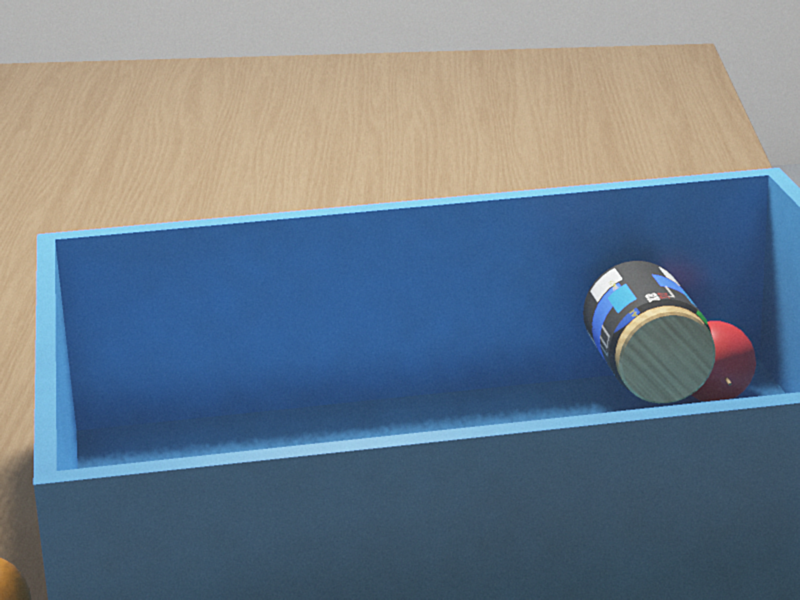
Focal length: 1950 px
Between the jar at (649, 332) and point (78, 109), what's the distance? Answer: Roughly 1.06 m.
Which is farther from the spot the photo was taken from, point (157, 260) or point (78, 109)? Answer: Point (78, 109), by depth.
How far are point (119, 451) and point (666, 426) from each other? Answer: About 0.51 m apart.
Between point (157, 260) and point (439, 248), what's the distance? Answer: Around 0.22 m.
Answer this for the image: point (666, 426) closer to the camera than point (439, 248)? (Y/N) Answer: Y
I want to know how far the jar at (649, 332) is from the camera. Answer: Close to 1.47 m.
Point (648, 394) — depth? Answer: It's 1.49 m away.
